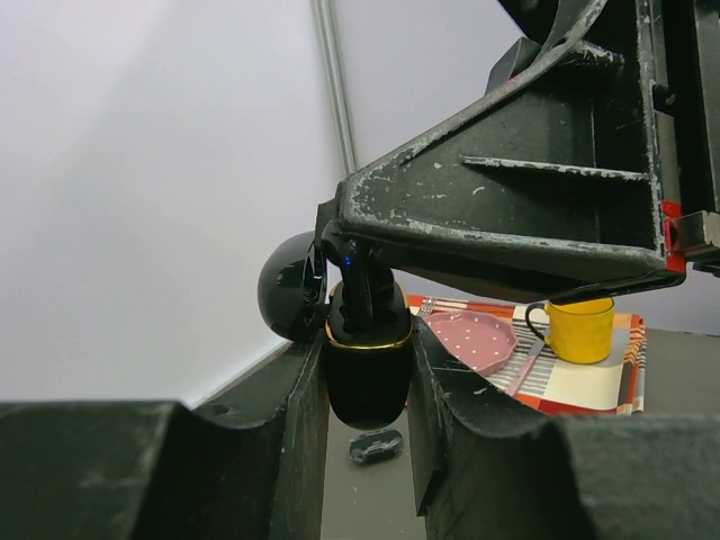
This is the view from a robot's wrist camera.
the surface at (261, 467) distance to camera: 5.0 cm
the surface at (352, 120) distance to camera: 96.6 cm
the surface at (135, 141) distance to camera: 63.1 cm
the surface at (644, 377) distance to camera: 59.1 cm
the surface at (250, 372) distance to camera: 78.7 cm
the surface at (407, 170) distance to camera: 10.6 cm
